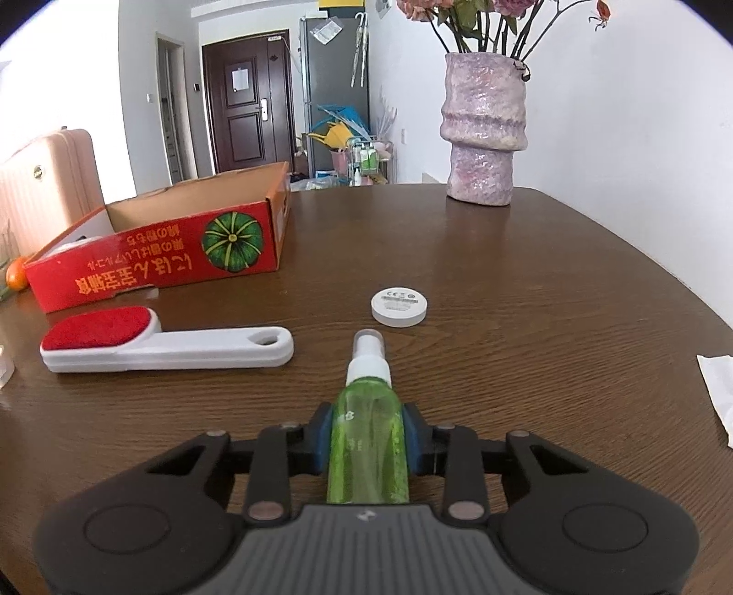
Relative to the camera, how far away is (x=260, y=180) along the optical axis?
17.68 inches

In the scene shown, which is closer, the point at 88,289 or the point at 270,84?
the point at 88,289

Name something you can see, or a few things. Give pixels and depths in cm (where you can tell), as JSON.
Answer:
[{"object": "white round disc", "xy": [400, 307], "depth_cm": 24.2}, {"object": "red-and-white lint brush", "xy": [161, 343], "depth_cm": 19.5}, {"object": "white tissue", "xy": [719, 389]}, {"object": "red cardboard box", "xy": [165, 256], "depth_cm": 27.6}, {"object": "purple vase", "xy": [484, 133], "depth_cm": 39.9}, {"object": "green spray bottle", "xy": [369, 435], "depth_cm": 11.0}]

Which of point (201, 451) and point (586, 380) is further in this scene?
point (586, 380)

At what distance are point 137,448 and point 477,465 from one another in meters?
0.180

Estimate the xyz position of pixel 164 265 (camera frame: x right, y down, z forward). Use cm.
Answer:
(-19.5, -6.2, 28.1)

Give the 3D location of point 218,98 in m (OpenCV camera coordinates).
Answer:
(-1.976, -3.075, 3.414)

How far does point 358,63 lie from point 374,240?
2.807 metres

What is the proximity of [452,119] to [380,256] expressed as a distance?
0.280m

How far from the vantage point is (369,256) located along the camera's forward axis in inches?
13.10

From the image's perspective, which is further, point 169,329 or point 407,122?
point 407,122

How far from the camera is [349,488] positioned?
95mm

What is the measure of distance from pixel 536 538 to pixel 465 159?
1.681 feet

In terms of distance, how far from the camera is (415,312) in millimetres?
237

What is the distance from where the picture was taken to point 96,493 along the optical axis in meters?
0.048

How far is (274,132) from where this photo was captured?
3.868 metres

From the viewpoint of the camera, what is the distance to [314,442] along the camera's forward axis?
0.316ft

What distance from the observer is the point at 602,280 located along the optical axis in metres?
0.293
